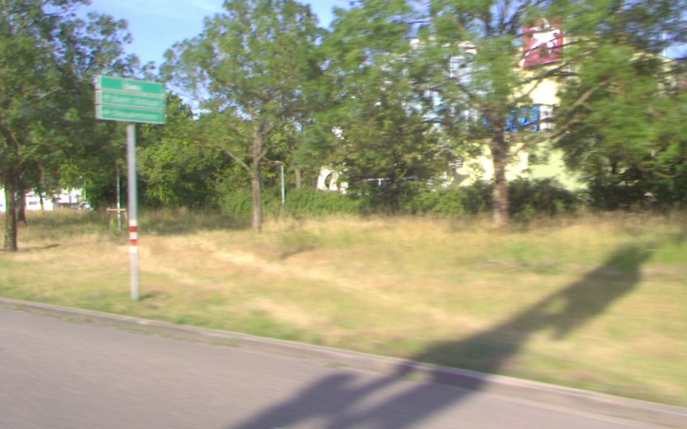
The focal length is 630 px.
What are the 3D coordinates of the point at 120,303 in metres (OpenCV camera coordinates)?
(-3.28, 1.27, 9.76)

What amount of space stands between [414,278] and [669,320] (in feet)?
15.7

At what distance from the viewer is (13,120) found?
56.9ft

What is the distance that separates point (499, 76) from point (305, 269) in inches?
218

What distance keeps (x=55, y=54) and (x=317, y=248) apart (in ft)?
41.6

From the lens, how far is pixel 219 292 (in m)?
10.6

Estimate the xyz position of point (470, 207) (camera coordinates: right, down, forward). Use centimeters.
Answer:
(622, -34, 3013)

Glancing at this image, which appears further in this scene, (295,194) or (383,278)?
(295,194)

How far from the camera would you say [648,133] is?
1153 cm

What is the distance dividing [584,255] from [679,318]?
13.8 feet

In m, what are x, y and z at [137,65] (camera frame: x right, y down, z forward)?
(-6.51, -4.59, 20.79)

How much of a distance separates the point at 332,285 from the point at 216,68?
1167cm

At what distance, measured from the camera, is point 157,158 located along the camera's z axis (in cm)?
5063

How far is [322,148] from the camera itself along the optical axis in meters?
17.2

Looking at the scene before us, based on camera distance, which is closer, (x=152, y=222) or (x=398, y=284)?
(x=398, y=284)

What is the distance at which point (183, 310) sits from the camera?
8.92m

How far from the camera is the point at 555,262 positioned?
35.1 feet

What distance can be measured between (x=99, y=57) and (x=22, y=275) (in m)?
9.03

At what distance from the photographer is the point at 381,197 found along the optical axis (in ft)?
114

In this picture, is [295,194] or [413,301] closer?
[413,301]

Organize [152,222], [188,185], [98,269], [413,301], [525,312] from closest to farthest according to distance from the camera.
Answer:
[525,312] < [413,301] < [98,269] < [152,222] < [188,185]

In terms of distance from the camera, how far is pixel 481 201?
2959 cm

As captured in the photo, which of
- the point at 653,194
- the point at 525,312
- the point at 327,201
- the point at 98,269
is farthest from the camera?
the point at 327,201
